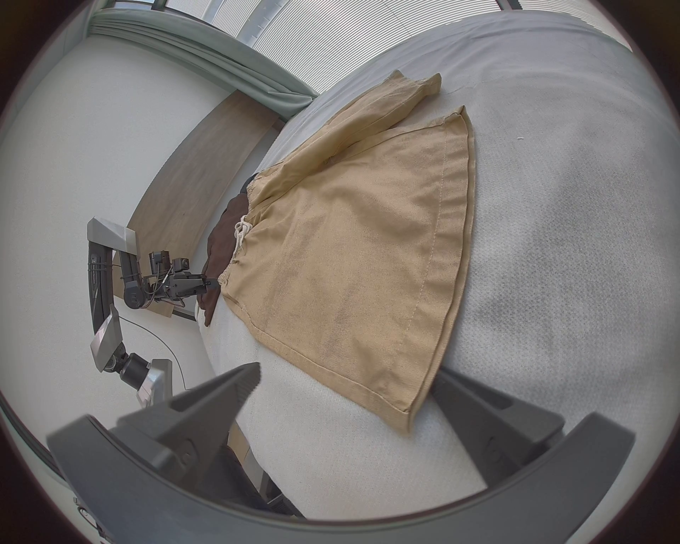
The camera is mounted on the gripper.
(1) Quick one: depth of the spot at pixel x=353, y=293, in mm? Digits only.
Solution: 134
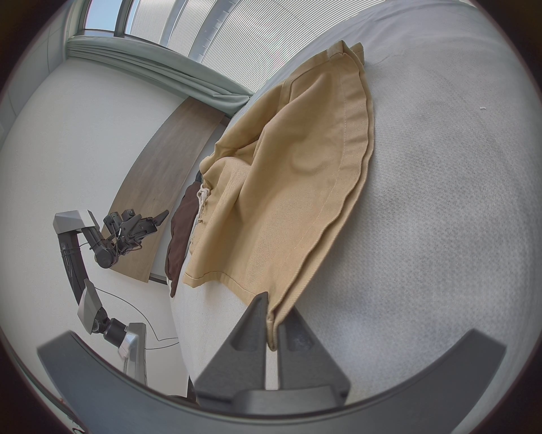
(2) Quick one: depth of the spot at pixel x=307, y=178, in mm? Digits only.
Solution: 112
